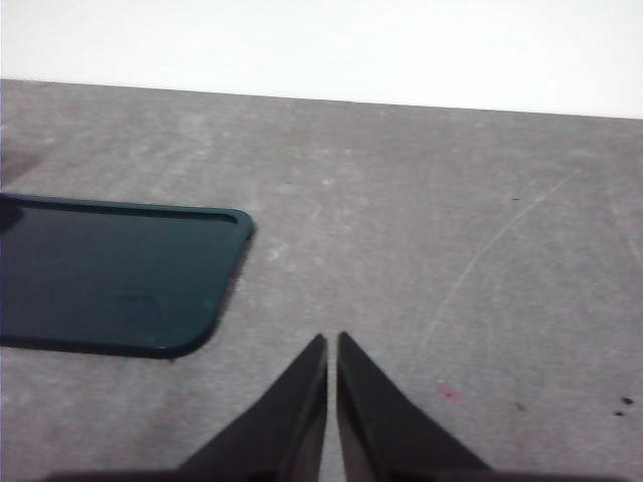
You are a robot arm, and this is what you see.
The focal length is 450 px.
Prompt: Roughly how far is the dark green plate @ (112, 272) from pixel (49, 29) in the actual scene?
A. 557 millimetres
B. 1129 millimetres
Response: A

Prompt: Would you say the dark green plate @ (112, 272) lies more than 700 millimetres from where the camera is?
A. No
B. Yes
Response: A

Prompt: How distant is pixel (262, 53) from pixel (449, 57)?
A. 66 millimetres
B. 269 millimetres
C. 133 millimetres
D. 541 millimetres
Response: B

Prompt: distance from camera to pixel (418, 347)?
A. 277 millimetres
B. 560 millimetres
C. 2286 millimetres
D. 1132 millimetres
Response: A

